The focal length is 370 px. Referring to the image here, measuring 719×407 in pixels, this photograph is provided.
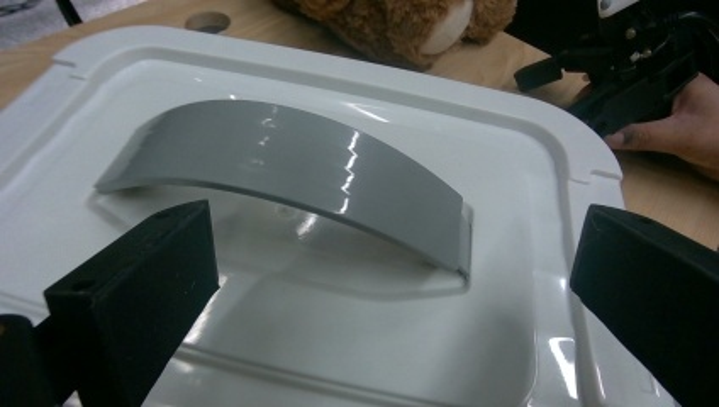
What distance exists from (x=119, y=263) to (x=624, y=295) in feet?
0.317

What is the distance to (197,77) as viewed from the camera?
18.4 centimetres

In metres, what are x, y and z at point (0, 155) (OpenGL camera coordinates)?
(-0.137, 0.019, -0.140)

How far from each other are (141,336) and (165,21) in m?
0.457

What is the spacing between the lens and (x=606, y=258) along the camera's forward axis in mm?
79

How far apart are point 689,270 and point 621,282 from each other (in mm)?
14

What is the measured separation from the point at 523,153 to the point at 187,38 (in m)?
0.180

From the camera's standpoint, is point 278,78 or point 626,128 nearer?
point 278,78

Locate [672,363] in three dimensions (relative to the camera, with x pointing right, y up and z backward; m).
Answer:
(0.058, -0.030, -0.068)

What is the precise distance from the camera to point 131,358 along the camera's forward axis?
0.061m

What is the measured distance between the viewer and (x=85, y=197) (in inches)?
5.26

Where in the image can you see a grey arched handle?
(289, 173)

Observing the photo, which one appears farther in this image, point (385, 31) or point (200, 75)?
point (385, 31)

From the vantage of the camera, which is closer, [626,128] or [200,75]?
[200,75]

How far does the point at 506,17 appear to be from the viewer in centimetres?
38.9

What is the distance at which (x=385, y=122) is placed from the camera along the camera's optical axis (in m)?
0.186

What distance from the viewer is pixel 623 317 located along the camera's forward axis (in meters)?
0.076

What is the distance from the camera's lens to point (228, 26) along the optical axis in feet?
1.360
